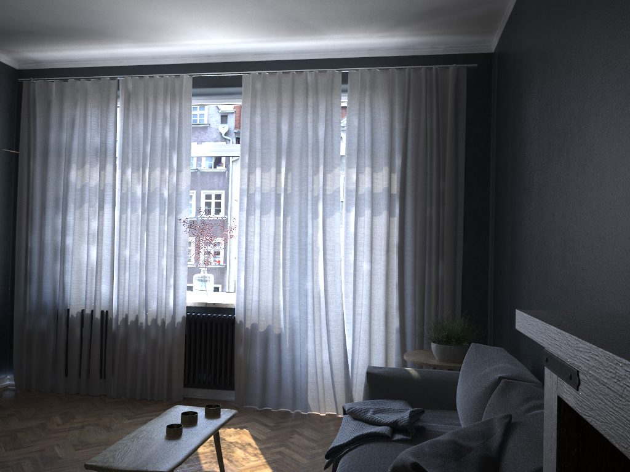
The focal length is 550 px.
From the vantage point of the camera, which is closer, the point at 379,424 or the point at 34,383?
the point at 379,424

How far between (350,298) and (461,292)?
87cm

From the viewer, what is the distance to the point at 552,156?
102 inches

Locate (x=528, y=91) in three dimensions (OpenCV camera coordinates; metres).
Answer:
(1.23, -0.88, 3.14)

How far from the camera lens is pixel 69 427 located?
388 centimetres

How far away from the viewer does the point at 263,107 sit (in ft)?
14.8

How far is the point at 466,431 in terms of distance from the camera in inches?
70.1

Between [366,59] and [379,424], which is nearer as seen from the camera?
[379,424]

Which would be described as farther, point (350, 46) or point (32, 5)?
point (350, 46)

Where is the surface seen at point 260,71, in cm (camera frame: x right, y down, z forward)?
(-45, -144, 454)

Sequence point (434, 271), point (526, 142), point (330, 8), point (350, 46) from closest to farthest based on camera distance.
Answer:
point (526, 142) → point (330, 8) → point (434, 271) → point (350, 46)

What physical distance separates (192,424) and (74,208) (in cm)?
319

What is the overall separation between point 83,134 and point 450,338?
355 centimetres

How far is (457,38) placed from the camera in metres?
4.29

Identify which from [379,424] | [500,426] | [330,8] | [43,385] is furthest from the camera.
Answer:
[43,385]

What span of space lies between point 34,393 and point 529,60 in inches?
184

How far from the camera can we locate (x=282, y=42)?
4449mm

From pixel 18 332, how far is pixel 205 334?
1.71 meters

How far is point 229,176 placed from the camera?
4.99 m

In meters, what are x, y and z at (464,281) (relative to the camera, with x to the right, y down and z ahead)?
(1.22, 0.30, 4.42)

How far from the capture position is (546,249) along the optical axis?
2674 millimetres

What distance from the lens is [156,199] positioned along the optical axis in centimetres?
468

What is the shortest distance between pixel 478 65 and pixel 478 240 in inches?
56.2
